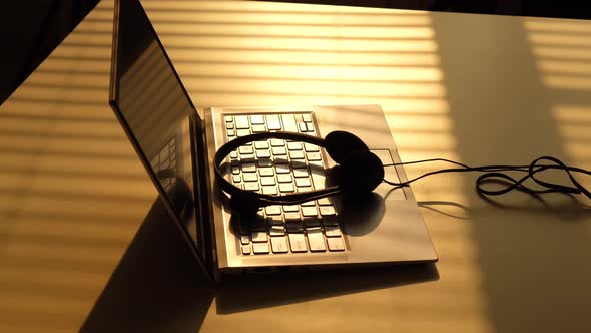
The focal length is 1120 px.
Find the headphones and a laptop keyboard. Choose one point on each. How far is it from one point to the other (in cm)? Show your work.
Headphones: pixel (339, 150), depth ≈ 124.6 cm
Laptop keyboard: pixel (282, 181), depth ≈ 124.1 cm
Gap across the image ≈ 7.1 cm
Depth gap = 124.6 - 124.1 = 0.5 cm
Straight-line distance = √(gap across the image² + depth gap²) = √(7.1² + 0.5²) = 7.1 cm
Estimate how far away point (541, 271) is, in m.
1.16
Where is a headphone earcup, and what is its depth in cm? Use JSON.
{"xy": [343, 145], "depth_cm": 124.5}
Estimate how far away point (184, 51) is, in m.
1.49
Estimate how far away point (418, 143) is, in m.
1.32
